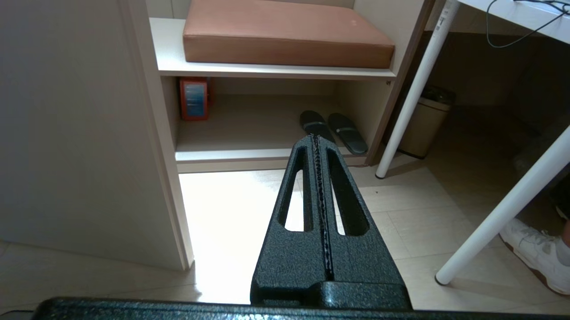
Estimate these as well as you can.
The floor seen at 422,214 lies at a distance from the small red box seen at 194,99 of about 102.0 cm.
The direct distance between the surface at 185,37 and the surface at 200,290 works out to 72.9 cm.
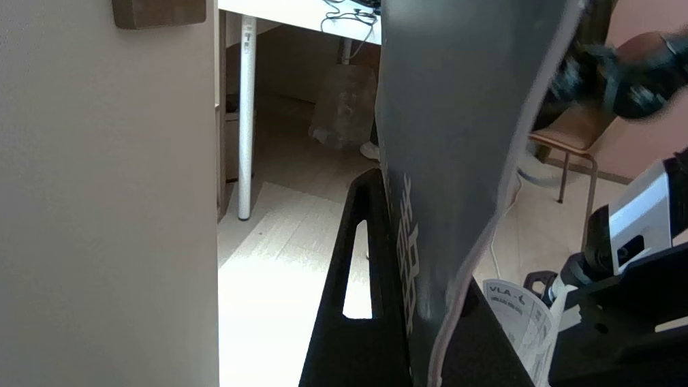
The surface at 369,158 lies at a distance from the white desk seen at 311,16 of about 98.1 cm.
The direct distance between the surface at 278,127 and the surface at 97,72 works out to 177.7 cm.
